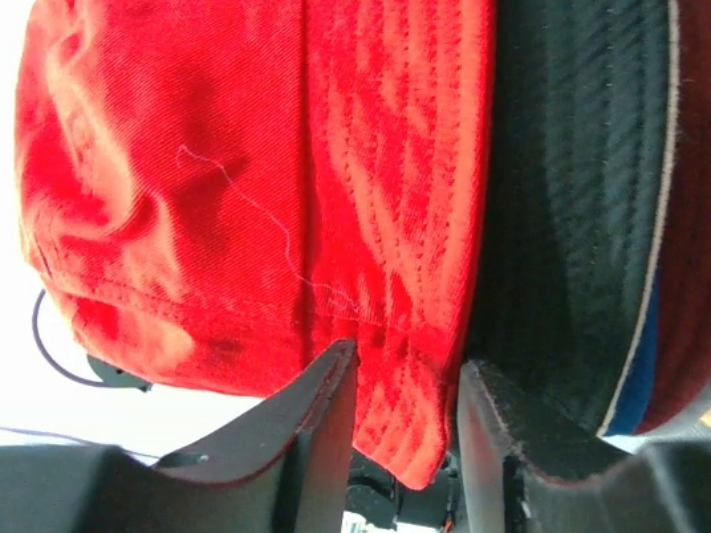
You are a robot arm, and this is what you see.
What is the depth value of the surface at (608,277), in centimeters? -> 12.2 centimeters
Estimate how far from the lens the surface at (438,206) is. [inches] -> 4.8 inches
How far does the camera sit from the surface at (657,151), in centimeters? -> 11.2 centimeters
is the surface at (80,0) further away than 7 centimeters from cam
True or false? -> true
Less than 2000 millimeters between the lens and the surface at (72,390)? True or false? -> true
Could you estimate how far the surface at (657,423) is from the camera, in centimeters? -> 14.2 centimeters
